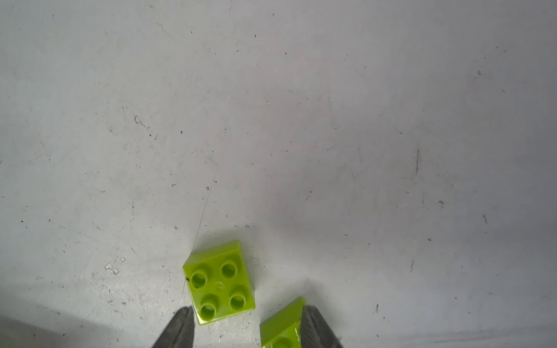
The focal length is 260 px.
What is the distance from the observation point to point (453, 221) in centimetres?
16.9

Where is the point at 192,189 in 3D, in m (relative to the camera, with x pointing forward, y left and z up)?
(0.148, 0.052, -0.009)

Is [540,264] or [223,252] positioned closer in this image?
[223,252]

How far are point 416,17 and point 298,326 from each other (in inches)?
7.04

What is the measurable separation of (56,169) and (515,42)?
28.2 centimetres

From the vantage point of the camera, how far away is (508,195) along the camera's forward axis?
17.3 cm

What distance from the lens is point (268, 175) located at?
6.05 inches

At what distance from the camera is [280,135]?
0.154 meters

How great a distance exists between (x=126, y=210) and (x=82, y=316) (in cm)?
6.5

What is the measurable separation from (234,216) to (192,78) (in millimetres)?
80

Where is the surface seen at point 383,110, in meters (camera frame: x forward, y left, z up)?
(0.162, -0.061, 0.036)

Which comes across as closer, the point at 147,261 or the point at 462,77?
the point at 147,261

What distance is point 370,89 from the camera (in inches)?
6.33

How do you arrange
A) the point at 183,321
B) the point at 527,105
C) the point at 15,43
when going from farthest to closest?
the point at 527,105, the point at 15,43, the point at 183,321

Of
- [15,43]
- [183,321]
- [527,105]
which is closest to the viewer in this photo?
[183,321]

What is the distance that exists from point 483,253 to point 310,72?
146mm

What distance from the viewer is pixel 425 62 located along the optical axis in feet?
0.542

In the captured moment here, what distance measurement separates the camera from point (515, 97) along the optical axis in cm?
17.3

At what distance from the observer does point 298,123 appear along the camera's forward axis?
0.155 m

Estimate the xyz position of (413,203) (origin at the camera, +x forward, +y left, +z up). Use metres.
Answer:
(0.166, -0.079, -0.016)

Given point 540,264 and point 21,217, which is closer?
point 21,217

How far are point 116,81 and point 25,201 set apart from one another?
0.278ft

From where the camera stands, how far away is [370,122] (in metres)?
0.161
